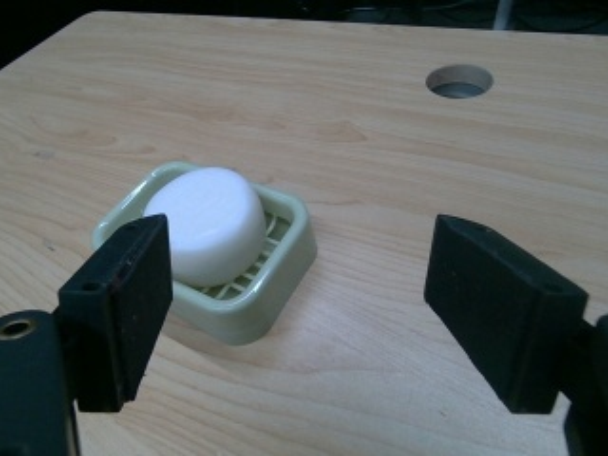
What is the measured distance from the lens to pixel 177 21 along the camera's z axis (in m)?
0.513

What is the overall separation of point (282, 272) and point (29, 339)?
162mm

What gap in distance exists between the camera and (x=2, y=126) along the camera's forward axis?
41.1 centimetres

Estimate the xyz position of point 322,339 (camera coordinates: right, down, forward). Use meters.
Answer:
(0.009, 0.058, 0.216)

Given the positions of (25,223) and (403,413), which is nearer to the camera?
(403,413)

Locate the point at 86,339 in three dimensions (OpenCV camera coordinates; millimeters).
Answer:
(-35, 18, 64)

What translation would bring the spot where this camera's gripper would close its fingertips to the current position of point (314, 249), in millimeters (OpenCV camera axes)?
(7, 6, 132)

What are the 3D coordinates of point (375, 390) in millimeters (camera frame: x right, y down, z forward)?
(33, 76, 197)

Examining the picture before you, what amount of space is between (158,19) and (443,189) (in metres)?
0.452

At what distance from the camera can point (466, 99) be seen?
1.079 feet

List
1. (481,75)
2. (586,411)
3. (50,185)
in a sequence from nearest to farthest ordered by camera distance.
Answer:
(586,411) < (50,185) < (481,75)

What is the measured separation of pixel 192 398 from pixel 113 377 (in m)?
0.152

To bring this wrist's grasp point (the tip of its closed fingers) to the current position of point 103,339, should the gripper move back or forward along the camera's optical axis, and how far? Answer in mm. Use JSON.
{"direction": "back", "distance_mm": 49}

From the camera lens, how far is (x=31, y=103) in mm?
434

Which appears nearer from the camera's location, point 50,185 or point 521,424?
point 521,424

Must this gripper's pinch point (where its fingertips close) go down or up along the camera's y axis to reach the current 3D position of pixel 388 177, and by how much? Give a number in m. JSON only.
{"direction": "up", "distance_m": 0.041}

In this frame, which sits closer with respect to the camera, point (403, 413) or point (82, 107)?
point (403, 413)

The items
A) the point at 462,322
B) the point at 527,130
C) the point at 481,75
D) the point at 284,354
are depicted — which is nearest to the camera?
the point at 462,322

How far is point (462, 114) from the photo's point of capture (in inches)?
12.53

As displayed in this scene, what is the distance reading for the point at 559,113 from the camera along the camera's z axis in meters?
0.305

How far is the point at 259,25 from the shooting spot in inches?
18.49

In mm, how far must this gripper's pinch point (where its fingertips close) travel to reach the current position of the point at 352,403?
113

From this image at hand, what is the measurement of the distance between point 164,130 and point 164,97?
2.18 inches

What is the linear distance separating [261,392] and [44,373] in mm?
163

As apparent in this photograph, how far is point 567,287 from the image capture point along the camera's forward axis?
7.1 cm

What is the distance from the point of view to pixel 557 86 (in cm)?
32.5

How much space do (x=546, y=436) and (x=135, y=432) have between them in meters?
0.183
